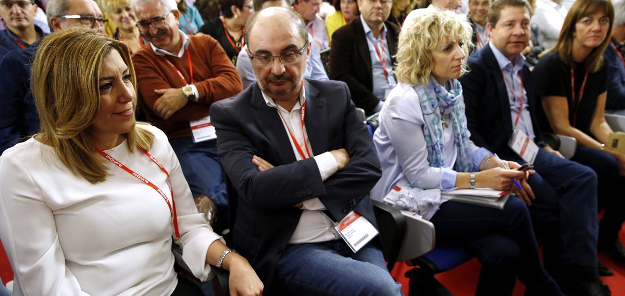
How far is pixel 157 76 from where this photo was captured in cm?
225

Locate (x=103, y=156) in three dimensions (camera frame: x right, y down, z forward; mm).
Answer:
(-713, 28, 1290)

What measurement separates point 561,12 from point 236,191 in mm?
6061

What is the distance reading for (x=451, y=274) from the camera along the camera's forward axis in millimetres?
2385

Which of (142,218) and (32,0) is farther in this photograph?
(32,0)

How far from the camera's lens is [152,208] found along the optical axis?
1322 mm

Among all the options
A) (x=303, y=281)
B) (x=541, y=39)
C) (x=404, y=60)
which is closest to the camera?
(x=303, y=281)

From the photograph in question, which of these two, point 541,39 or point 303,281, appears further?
point 541,39

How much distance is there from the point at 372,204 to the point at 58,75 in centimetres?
129

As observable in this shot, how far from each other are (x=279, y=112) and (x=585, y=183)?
6.20ft

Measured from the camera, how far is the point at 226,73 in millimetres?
2428

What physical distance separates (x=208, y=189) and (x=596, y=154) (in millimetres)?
2621

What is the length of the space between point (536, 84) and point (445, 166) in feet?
4.50

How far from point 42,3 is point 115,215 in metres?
3.63

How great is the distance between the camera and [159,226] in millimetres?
1334

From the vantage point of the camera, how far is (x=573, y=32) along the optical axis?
2.77 metres

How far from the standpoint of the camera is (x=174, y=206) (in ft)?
4.80

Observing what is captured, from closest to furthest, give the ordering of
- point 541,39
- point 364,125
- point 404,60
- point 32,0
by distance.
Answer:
point 364,125 < point 404,60 < point 32,0 < point 541,39

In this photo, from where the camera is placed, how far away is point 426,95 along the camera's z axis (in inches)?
77.3

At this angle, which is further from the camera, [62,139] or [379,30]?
[379,30]

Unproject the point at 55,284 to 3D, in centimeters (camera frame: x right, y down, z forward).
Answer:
(-76, 40, 111)

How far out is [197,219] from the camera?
1.50 metres

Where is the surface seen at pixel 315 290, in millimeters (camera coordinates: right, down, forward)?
(12, 515, 1370)
